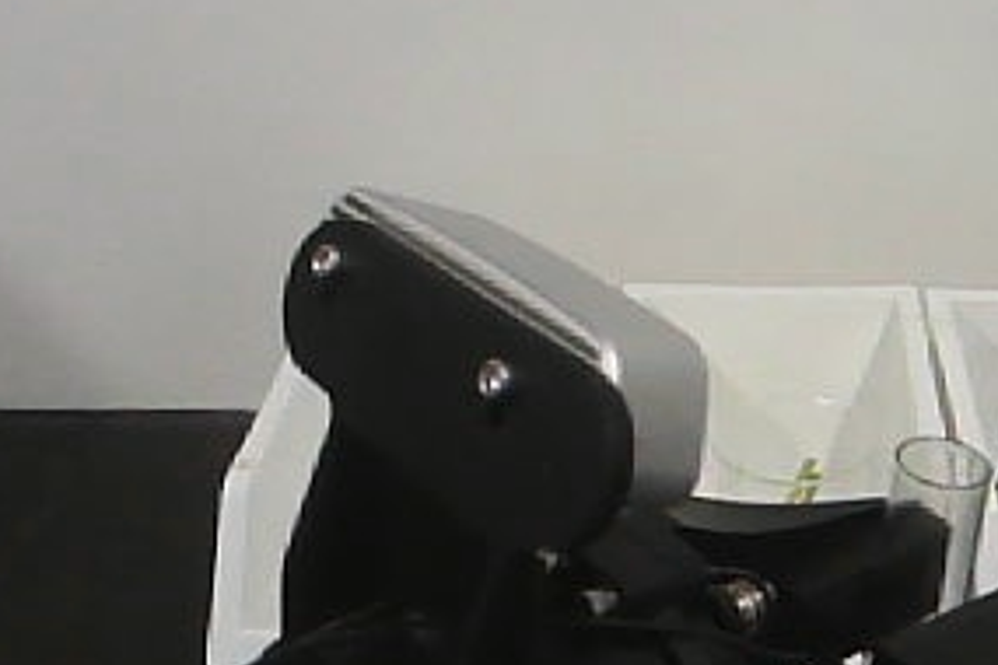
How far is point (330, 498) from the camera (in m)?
0.252
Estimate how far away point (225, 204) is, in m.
0.946
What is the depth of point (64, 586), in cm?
85.7
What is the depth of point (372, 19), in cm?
90.0
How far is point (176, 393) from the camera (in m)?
0.994
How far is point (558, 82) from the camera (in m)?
0.919
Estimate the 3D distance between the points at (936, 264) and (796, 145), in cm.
10.7
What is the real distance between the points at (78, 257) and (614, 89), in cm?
31.9
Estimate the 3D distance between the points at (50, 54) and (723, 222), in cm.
37.1
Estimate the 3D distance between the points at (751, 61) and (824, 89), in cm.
4.2
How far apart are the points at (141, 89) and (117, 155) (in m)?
0.043
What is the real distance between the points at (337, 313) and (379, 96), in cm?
68.4
